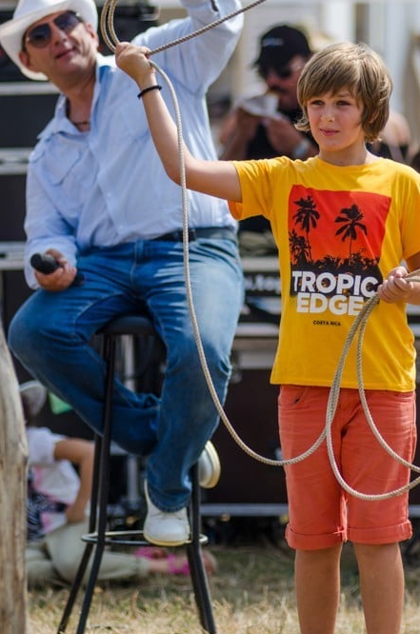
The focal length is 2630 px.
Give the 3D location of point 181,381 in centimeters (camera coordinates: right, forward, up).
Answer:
(-8, 724, -18)

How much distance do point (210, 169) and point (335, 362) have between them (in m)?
0.55

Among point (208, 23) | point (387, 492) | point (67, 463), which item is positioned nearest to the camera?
point (387, 492)

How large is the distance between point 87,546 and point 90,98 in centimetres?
141

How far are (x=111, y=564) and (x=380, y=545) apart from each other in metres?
3.49

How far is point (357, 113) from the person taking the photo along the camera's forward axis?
5.98 metres

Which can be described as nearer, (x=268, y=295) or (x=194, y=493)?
(x=194, y=493)

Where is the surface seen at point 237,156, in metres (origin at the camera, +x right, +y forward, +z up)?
(0.13, 12.44, 0.76)

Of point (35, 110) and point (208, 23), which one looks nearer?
point (208, 23)

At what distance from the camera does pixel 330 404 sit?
19.1ft

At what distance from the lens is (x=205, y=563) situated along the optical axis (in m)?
9.75

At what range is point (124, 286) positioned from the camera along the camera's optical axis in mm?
7744

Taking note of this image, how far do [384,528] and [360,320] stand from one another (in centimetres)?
50

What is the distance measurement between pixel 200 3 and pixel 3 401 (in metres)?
2.49

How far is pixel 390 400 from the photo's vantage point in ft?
19.7

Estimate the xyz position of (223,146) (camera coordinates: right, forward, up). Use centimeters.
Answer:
(7, 1369, 89)

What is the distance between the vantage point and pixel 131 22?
1044 centimetres

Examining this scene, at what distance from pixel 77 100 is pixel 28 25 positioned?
0.28 m

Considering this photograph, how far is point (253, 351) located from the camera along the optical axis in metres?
10.4

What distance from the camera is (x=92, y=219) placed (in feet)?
26.1

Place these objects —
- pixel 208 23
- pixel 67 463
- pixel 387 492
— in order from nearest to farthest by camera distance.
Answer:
pixel 387 492 < pixel 208 23 < pixel 67 463

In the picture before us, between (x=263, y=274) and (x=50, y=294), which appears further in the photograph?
(x=263, y=274)

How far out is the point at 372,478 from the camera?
596cm
